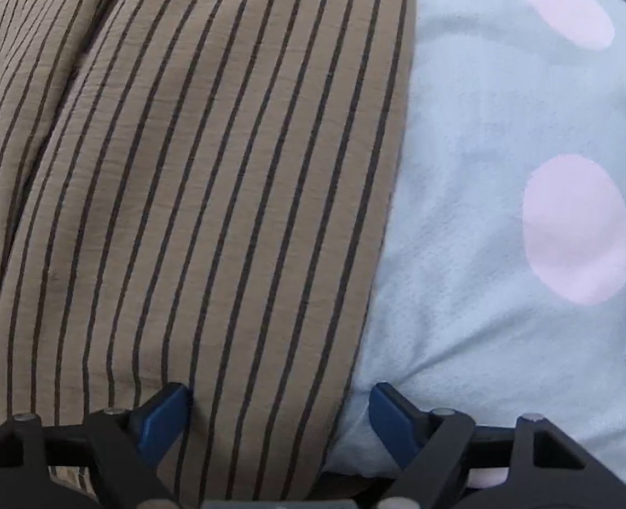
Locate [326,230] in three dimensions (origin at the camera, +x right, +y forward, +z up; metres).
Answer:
(0.005, 0.147, 0.009)

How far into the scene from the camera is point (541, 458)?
0.242 feet

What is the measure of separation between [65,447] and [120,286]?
0.084m

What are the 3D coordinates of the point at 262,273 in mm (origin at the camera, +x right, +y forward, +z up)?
(-18, 145, -7)

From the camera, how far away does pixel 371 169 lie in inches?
5.86

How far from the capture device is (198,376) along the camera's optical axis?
14.0 cm

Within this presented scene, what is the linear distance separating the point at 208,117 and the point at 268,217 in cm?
4.8

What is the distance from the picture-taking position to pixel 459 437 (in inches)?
3.09

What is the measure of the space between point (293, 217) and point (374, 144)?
0.134 feet

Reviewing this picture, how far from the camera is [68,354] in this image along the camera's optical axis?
0.142 metres

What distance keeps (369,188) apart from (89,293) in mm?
115

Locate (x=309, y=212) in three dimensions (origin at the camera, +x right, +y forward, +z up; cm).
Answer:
(-0.1, 14.7, 1.5)

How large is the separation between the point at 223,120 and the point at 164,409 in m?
0.107

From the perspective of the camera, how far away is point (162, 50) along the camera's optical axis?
0.150 meters

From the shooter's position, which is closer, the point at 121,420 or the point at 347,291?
the point at 121,420

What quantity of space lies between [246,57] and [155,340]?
0.117 metres

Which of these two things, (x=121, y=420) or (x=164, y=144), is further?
(x=164, y=144)

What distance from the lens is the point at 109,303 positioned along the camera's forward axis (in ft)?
0.477

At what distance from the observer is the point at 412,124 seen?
0.500 ft

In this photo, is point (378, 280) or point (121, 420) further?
point (378, 280)

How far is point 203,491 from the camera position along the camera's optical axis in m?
0.132
